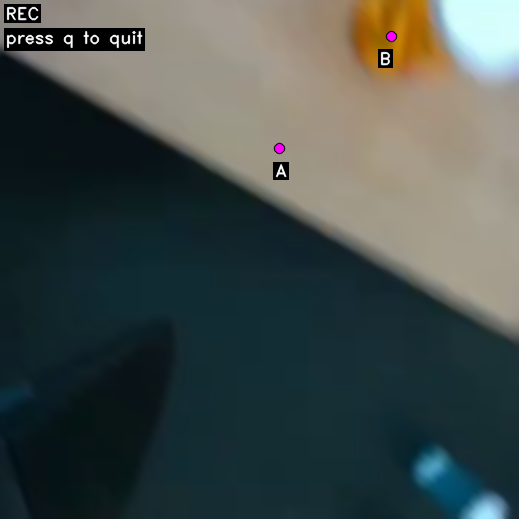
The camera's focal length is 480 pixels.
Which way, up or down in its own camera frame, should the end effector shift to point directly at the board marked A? up
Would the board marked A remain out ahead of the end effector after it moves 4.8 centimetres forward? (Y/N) Y
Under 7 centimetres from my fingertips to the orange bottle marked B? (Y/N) N
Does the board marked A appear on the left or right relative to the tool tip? left
